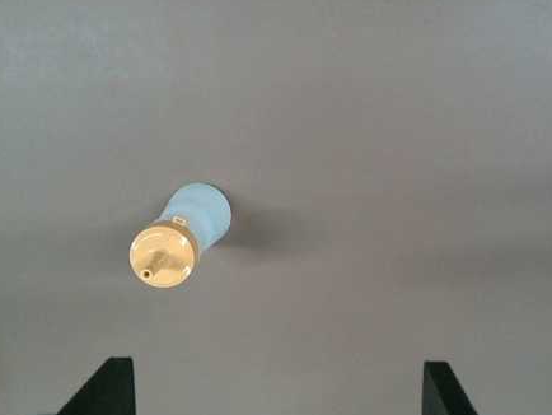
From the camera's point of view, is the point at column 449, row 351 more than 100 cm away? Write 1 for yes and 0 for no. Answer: 0
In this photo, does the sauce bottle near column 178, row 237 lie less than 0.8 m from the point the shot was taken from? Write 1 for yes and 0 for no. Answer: 1
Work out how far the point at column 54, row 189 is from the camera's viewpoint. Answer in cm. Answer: about 57.4 cm
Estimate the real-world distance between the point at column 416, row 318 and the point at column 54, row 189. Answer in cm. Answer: about 44.2 cm
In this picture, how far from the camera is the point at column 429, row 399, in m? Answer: about 0.139 m
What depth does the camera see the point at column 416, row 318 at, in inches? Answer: about 22.5 in
